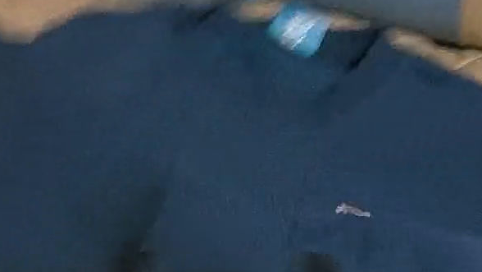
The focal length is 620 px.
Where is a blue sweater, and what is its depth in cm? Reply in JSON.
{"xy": [177, 135], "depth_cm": 36.5}
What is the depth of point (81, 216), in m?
0.30
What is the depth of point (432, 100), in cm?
38.4
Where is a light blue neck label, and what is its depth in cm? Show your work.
Position in the image: (300, 28)
Endpoints: (275, 16), (323, 40)
Size in the image = √((323 - 275)² + (40 - 16)²) = 54 px
Real size ≈ 4.0 cm
Depth = focal length × real size / size in the image = 620 × 4.0 / 54 = 45.9 cm
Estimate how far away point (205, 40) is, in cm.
44.9
